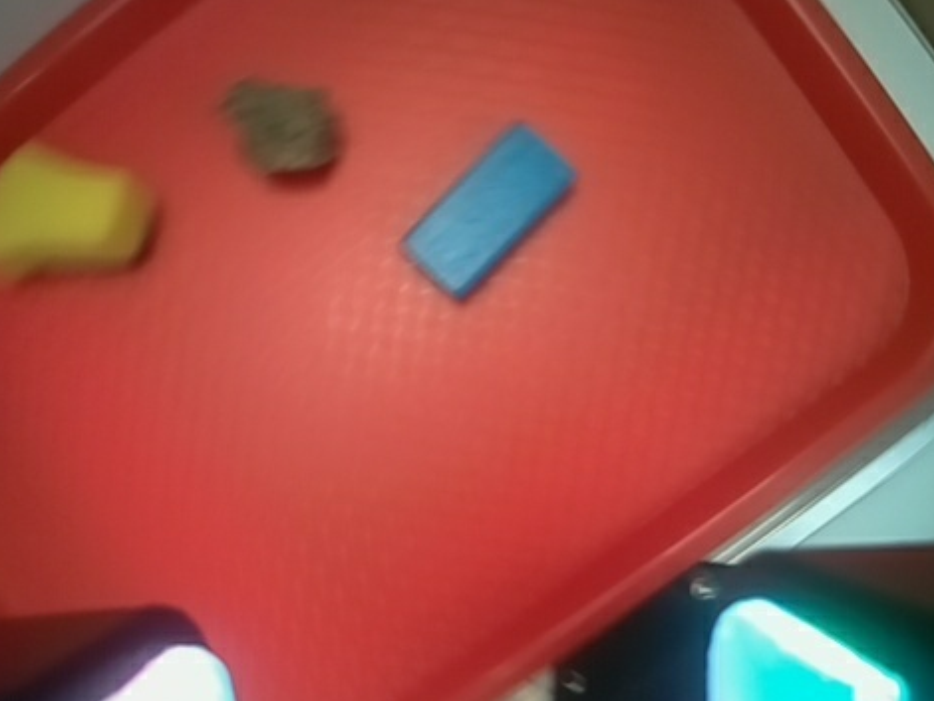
Query: I'm about to grab the small bright blue rectangular block. How wide is it?
Result: 3.0 centimeters.
Query: Longest side of the small bright blue rectangular block — how long?
Result: 6.3 centimeters.
